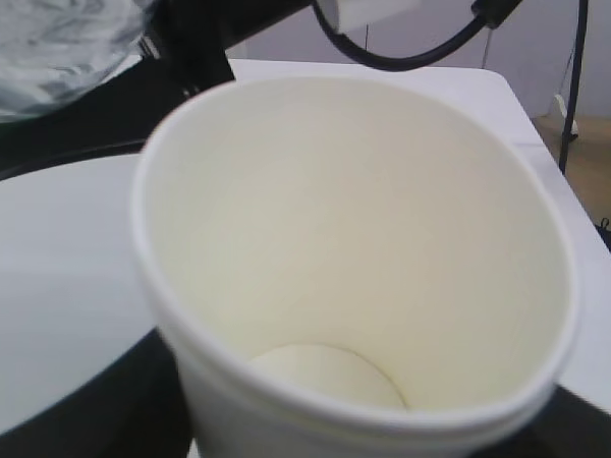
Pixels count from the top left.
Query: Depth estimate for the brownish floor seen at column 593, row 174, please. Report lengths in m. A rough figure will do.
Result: It's roughly 1.46 metres from the lens.
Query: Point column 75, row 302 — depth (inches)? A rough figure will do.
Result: 10 inches.
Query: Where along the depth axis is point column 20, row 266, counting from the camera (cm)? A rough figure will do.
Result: 28 centimetres or so.
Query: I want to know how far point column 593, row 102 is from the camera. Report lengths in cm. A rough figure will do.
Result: 159 centimetres, roughly.
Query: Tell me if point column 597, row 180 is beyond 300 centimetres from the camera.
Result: No
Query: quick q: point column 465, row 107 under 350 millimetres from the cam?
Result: No
